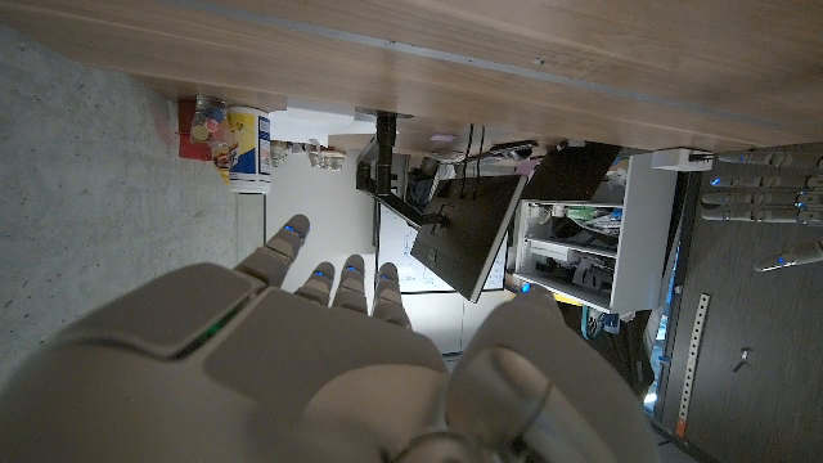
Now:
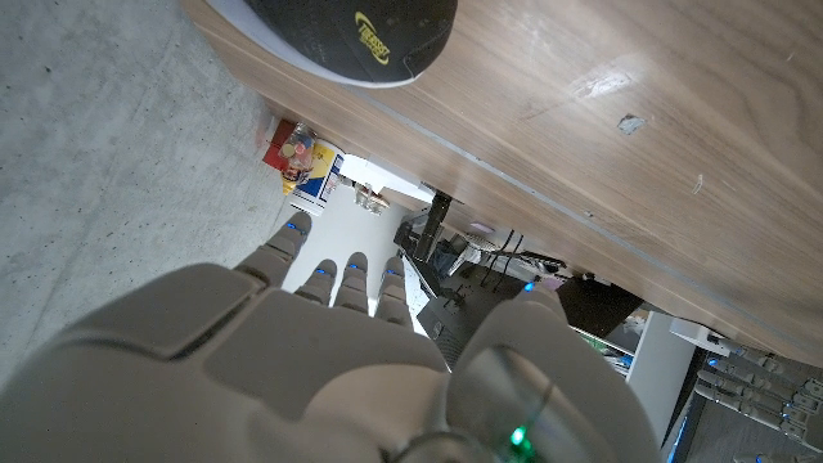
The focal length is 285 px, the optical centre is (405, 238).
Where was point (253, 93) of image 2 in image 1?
[122, 76]
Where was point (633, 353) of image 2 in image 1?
[621, 204]
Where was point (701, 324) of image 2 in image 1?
[681, 147]
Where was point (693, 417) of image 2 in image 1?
[685, 239]
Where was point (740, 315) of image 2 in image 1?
[719, 119]
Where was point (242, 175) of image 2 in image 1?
[164, 181]
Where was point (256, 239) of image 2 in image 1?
[223, 244]
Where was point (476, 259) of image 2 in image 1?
[451, 174]
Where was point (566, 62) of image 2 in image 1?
out of view
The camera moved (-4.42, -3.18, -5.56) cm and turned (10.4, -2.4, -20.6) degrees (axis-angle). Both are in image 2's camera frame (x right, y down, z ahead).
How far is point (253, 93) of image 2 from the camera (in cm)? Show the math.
Same point in image 1: (122, 76)
Lens distortion: small, but non-square pixels can throw off triangulation
Estimated depth ≈ 70.5 cm
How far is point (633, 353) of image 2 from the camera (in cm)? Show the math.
Same point in image 1: (621, 204)
Lens distortion: small, but non-square pixels can throw off triangulation
Estimated depth ≈ 185.4 cm
